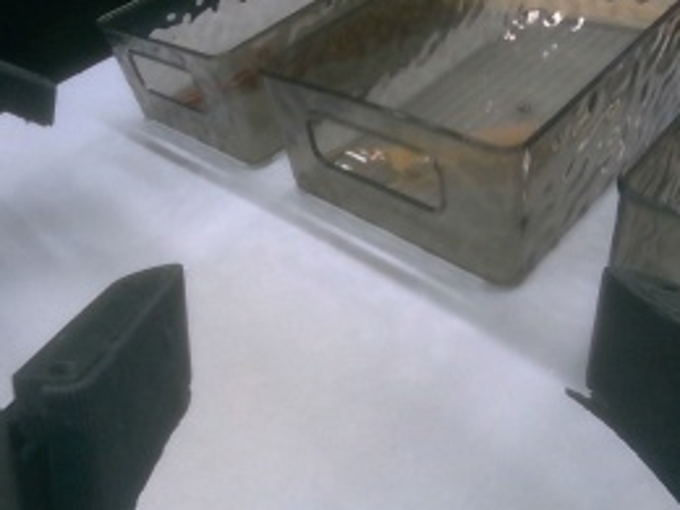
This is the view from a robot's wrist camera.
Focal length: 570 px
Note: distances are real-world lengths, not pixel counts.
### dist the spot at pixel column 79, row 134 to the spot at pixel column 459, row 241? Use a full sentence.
Taking depth into account, the spot at pixel column 79, row 134 and the spot at pixel column 459, row 241 are 327 mm apart.

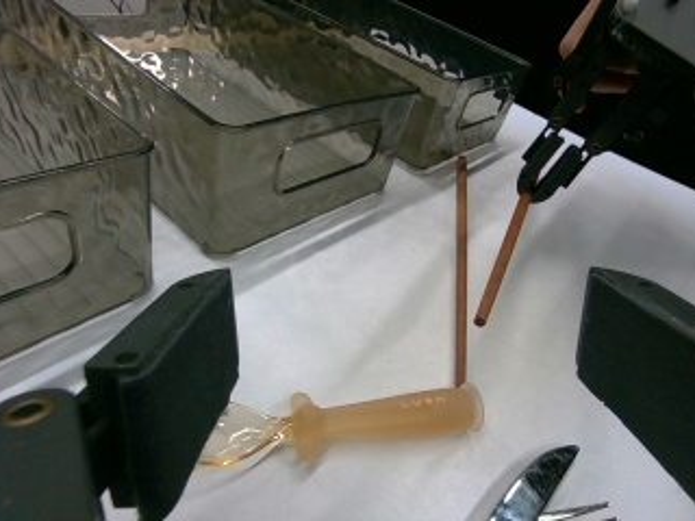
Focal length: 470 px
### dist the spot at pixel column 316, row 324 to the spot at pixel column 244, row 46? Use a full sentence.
Taking depth into account, the spot at pixel column 316, row 324 and the spot at pixel column 244, row 46 are 274 mm apart.

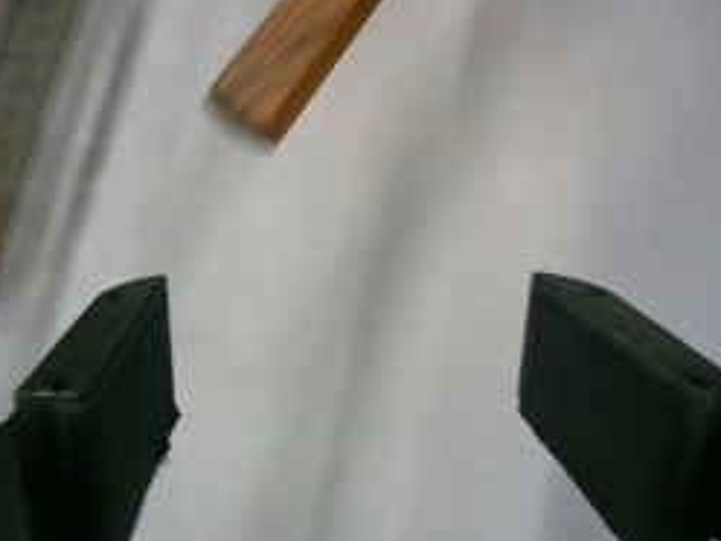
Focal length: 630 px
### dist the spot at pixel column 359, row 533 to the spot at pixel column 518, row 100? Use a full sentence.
Taking depth into account, the spot at pixel column 359, row 533 and the spot at pixel column 518, row 100 are 129 mm apart.

